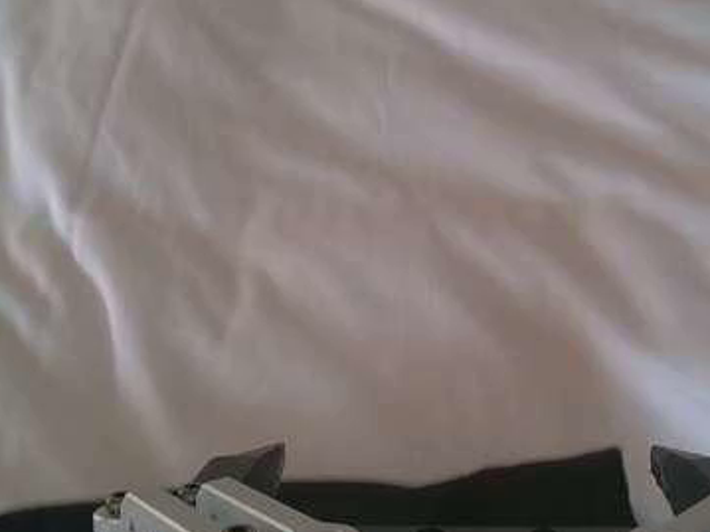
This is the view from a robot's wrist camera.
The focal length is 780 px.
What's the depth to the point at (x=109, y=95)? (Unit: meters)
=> 0.508m
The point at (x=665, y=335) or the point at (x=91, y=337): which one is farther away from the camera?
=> the point at (x=91, y=337)
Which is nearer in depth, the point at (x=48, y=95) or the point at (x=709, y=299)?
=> the point at (x=709, y=299)
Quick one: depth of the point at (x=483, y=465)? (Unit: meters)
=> 0.313m
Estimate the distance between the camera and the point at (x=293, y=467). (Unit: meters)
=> 0.331m
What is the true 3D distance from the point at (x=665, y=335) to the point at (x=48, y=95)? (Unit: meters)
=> 0.411m
